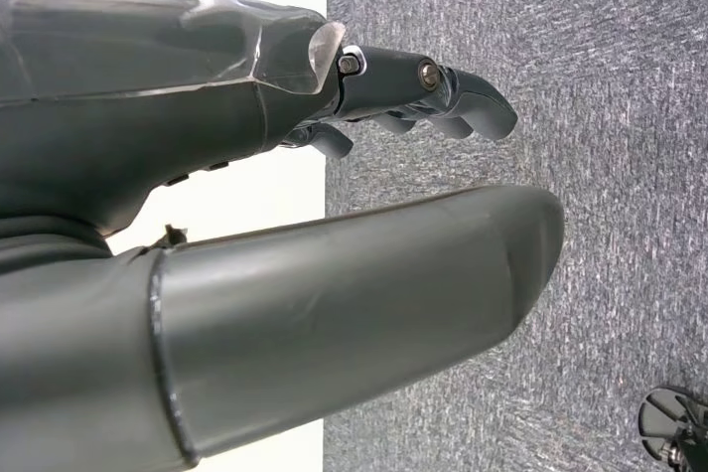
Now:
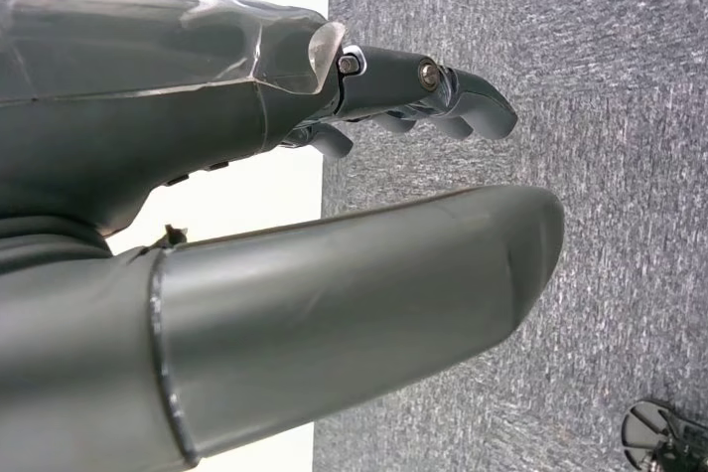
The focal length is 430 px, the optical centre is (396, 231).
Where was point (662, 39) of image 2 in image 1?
[662, 19]
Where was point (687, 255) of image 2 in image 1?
[698, 236]
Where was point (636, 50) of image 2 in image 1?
[635, 32]
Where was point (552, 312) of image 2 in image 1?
[562, 302]
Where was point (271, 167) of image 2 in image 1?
[274, 172]
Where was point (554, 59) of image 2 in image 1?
[553, 47]
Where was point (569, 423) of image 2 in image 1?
[583, 416]
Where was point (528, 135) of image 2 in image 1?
[530, 125]
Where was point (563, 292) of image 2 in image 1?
[572, 281]
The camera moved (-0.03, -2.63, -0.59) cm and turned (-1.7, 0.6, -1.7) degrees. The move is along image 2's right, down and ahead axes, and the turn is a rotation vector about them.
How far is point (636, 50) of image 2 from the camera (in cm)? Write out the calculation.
Match in image 1: (635, 32)
Lens distortion: small
Corrected for the turn = (635, 32) rotated by (1.7, -0.6, 1.7) degrees = (638, 25)
Parallax in y = 25 - 50 = -25 px
Pixels from centre = 25 - 231 = -206 px
Depth = (focal length * move down - pixels from centre * move ahead) / parallax = (430 * (-2.63) - (-206) * (-0.59)) / (-25) = (-1130.9 - 121.54) / (-25) = -1252.44 / (-25) = 50.1 cm
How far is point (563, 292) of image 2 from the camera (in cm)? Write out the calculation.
Match in image 1: (572, 281)
Lens distortion: small
Corrected for the turn = (572, 281) rotated by (1.7, -0.6, 1.7) degrees = (565, 273)
Parallax in y = 273 - 292 = -19 px
Pixels from centre = 273 - 231 = 42 px
Depth = (focal length * move down - pixels from centre * move ahead) / parallax = (430 * (-2.63) - 42 * (-0.59)) / (-19) = (-1130.9 - (-24.78)) / (-19) = -1106.12 / (-19) = 58.2 cm
